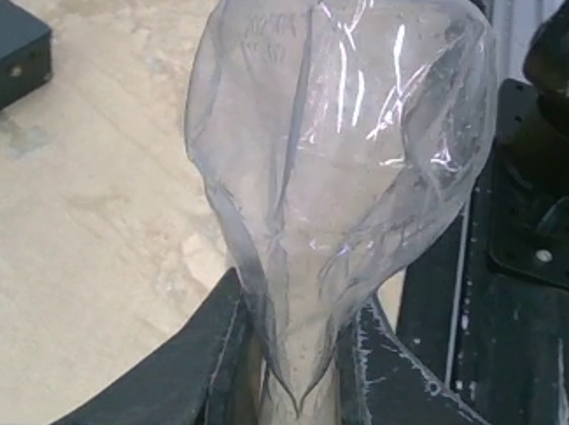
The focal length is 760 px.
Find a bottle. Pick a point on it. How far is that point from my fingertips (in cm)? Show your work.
Where the fingertips would meet: pixel (304, 287), depth ≈ 14.8 cm
Bottle: pixel (340, 114), depth ≈ 11.0 cm
Ahead = object depth - fingertip depth = 11.0 - 14.8 = -3.8 cm
Right of the fingertips ≈ 0.7 cm
Down from the fingertips ≈ -3.1 cm
Distance = √(ahead² + right² + down²) = √((-3.8)² + 0.7² + (-3.1)²) = 5.0 cm
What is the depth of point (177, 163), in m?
0.48
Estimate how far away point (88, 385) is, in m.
0.37
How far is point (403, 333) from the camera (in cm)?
44.6
